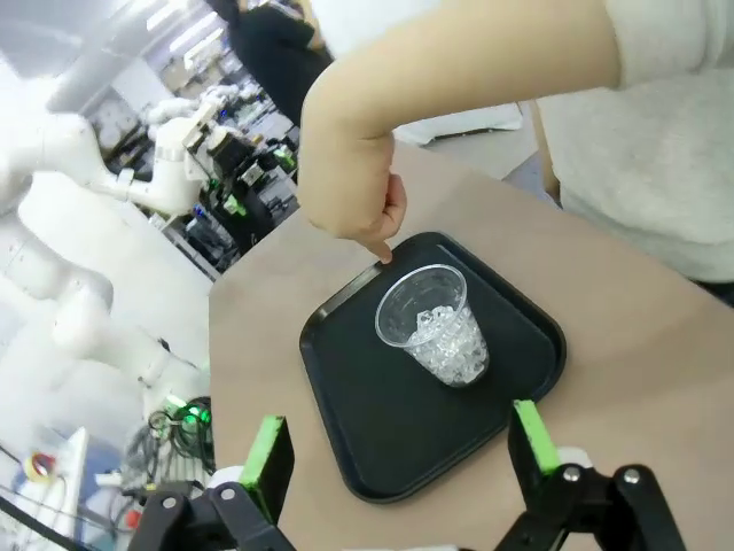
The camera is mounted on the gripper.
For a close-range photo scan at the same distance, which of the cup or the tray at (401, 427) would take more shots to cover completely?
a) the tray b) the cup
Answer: a
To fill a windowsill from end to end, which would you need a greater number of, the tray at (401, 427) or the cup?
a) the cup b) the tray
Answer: a
